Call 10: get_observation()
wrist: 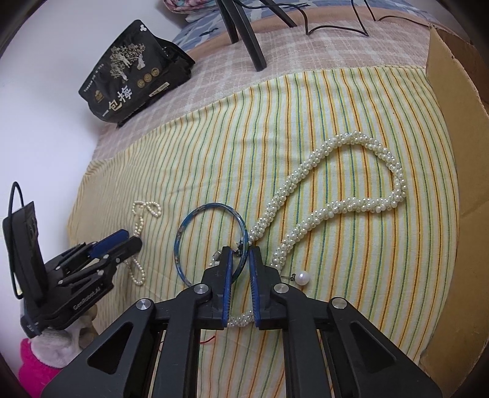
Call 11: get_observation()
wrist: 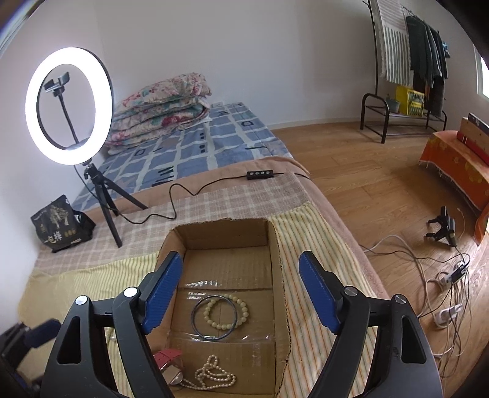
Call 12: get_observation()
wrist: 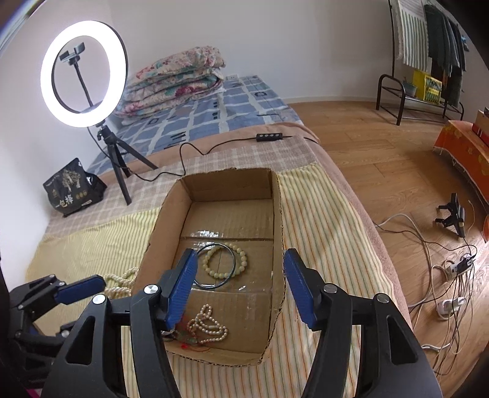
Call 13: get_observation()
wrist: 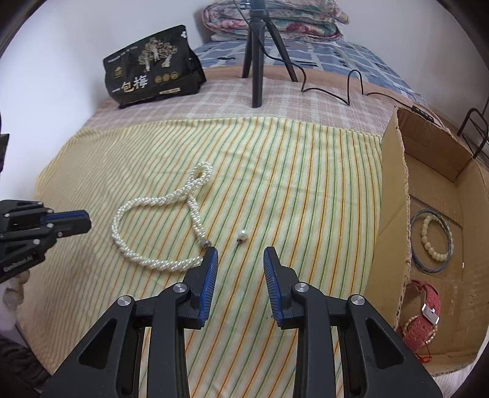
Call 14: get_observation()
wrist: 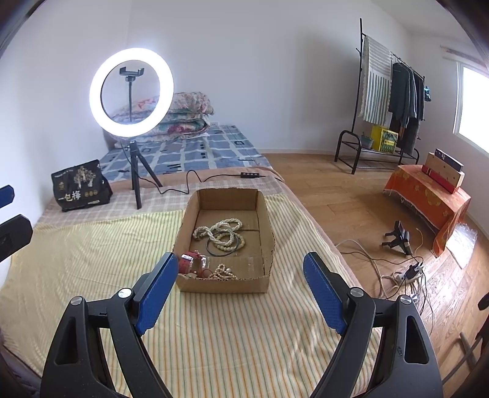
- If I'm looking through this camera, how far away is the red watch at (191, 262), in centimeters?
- 28.9 cm
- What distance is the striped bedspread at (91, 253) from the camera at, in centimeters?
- 34.2 cm
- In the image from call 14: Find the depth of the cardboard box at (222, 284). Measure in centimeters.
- 27.3 cm
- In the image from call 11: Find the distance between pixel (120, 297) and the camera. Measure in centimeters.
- 6.5 cm
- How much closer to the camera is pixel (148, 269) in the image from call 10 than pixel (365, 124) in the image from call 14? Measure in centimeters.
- 148.5 cm
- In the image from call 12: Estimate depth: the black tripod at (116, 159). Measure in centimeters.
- 37.9 cm
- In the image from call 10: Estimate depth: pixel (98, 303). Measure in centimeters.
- 20.5 cm
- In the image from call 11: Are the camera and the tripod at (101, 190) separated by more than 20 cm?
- yes
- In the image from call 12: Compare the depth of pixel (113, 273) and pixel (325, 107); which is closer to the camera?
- pixel (113, 273)
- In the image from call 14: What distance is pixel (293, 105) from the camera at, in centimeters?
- 166.2 cm
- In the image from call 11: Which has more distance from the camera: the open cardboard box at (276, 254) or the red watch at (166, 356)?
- the open cardboard box
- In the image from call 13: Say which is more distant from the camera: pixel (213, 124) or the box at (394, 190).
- pixel (213, 124)
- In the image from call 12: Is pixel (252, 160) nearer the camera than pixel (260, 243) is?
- no
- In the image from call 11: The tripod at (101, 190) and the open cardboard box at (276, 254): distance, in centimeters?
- 39.8 cm
